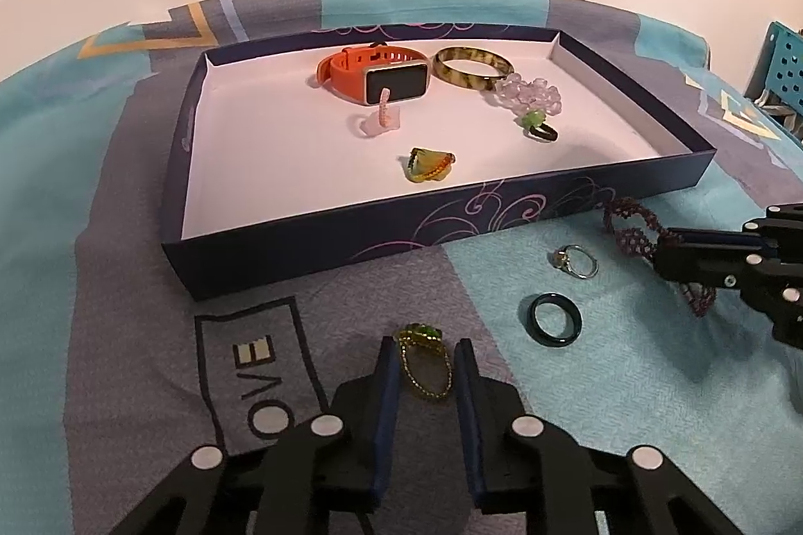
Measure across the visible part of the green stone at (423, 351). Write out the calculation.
Actual size ~ 2.7 cm
Endpoints: (417, 323), (434, 399)
Size in the image = sqrt((434 - 417)**2 + (399 - 323)**2) = 78 px
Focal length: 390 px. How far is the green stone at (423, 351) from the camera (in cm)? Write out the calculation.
Depth = focal length * actual size / size in the image = 390 * 2.7 / 78 = 13.5 cm
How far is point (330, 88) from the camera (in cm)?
23.8
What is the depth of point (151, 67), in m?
0.274
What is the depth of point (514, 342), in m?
0.138
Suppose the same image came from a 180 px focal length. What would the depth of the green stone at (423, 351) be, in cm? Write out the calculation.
Depth = focal length * actual size / size in the image = 180 * 2.7 / 78 = 6.2 cm
